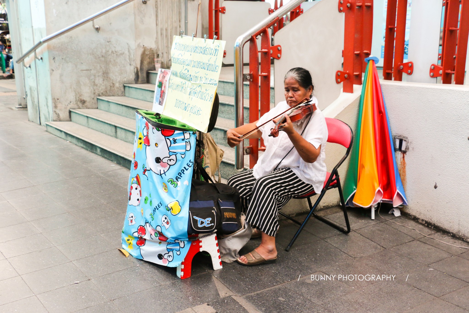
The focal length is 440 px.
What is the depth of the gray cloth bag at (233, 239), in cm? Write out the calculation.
Opposite edges: (220, 255), (251, 226)
Actual size ≈ 29.8 cm
Apparent size = sqrt((251 - 220)^2 + (255 - 226)^2) = 42 px
Depth = focal length * actual size / apparent size = 440 * 29.8 / 42 = 312.2 cm
